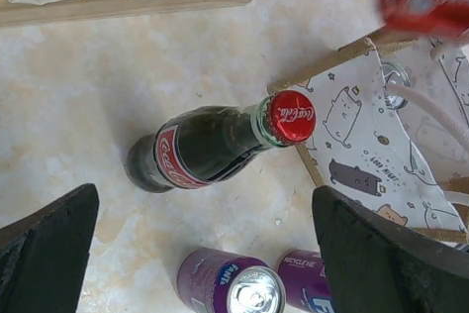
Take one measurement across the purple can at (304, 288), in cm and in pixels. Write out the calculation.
Physical size ≈ 6.9 cm
Endpoints: (296, 249), (310, 312)
Apparent size = sqrt((310 - 296)^2 + (312 - 249)^2) = 65 px
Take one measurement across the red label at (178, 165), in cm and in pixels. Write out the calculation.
Physical size ≈ 4.9 cm
Endpoints: (160, 132), (190, 188)
Apparent size = sqrt((190 - 160)^2 + (188 - 132)^2) = 64 px
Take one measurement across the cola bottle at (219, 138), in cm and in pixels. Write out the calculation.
Physical size ≈ 4.8 cm
Endpoints: (209, 106), (232, 175)
Apparent size = sqrt((232 - 209)^2 + (175 - 106)^2) = 73 px
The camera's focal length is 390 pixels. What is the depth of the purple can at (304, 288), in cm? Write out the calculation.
Distance from the camera = focal length * physical size / apparent size = 390 * 6.9 / 65 = 41.4 cm
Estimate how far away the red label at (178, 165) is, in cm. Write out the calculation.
Distance from the camera = focal length * physical size / apparent size = 390 * 4.9 / 64 = 29.9 cm
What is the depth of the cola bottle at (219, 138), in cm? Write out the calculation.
Distance from the camera = focal length * physical size / apparent size = 390 * 4.8 / 73 = 25.6 cm
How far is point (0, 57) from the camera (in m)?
0.367
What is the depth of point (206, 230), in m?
0.424
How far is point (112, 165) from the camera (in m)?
0.394
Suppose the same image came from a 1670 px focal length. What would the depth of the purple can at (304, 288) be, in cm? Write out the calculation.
Distance from the camera = focal length * physical size / apparent size = 1670 * 6.9 / 65 = 177.3 cm
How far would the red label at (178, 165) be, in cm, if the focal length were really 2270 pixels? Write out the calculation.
Distance from the camera = focal length * physical size / apparent size = 2270 * 4.9 / 64 = 173.8 cm
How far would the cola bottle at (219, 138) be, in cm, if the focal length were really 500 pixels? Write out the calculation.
Distance from the camera = focal length * physical size / apparent size = 500 * 4.8 / 73 = 32.9 cm
